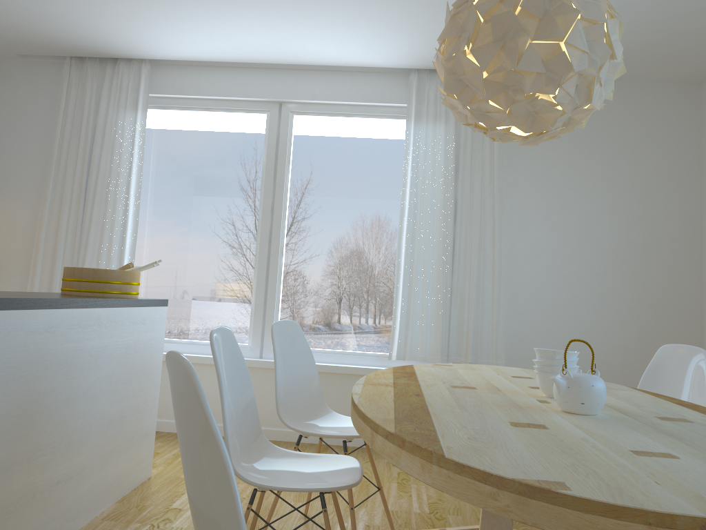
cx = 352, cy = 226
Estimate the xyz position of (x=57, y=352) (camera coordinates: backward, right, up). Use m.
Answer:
(-2.29, -1.11, -0.47)

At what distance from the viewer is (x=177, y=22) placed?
12.8 ft

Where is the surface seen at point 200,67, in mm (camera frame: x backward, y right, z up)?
(-4648, -1163, 1206)

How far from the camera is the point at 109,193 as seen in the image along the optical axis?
4.47m

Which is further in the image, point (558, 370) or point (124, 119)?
point (124, 119)

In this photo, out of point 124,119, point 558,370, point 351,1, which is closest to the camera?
point 558,370

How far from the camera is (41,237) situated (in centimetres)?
448

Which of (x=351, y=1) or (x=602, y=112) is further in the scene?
(x=602, y=112)

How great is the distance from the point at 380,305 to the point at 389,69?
1.75 metres

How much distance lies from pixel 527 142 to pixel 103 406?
6.88 ft

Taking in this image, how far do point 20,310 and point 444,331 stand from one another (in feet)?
9.14

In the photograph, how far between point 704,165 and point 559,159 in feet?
3.27

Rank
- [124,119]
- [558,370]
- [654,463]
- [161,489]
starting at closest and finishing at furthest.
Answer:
[654,463], [558,370], [161,489], [124,119]

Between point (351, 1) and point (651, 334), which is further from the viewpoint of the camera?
point (651, 334)

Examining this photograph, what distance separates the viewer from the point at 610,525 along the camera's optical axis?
0.94 metres

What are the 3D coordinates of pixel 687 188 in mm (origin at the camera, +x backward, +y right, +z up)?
(-4314, 2362, 271)

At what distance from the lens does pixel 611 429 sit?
1552 mm

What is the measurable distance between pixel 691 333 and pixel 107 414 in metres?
3.73

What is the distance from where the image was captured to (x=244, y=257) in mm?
4544

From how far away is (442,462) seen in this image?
3.87ft

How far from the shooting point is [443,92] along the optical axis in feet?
7.36

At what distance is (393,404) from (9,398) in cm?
128

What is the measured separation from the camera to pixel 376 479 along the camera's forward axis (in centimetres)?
267
